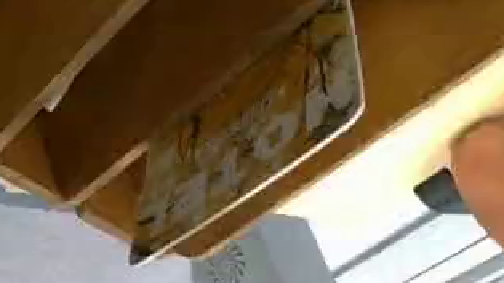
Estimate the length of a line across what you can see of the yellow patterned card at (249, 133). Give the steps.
Actual size ≈ 5.4 cm
Edges: (136, 223), (357, 48)
Apparent size = √((357 - 136)² + (223 - 48)²) = 282 px
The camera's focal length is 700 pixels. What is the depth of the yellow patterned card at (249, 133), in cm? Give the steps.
Depth = focal length × actual size / apparent size = 700 × 5.4 / 282 = 13.4 cm
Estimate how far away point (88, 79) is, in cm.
17.0
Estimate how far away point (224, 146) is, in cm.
13.1
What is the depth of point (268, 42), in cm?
13.8
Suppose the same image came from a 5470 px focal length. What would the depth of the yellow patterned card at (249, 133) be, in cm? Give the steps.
Depth = focal length × actual size / apparent size = 5470 × 5.4 / 282 = 104.7 cm
